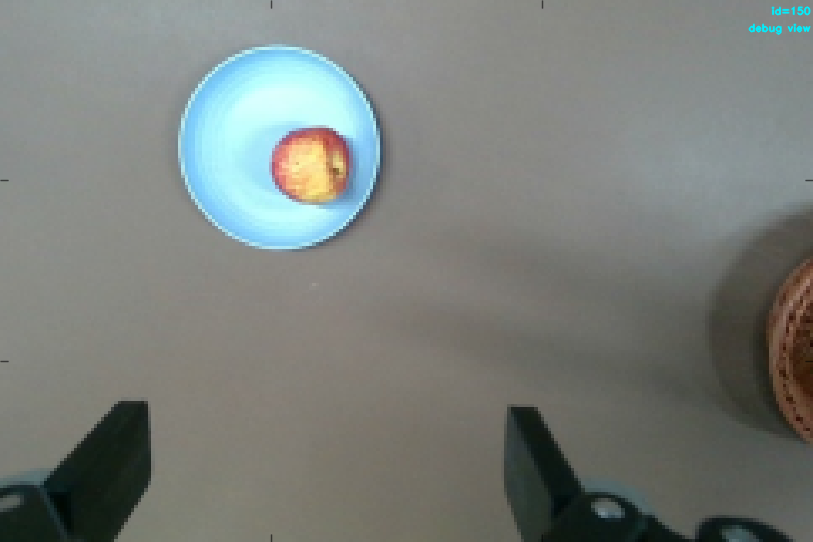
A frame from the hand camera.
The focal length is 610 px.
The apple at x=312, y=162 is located 0.398 metres from the end effector's fingertips.
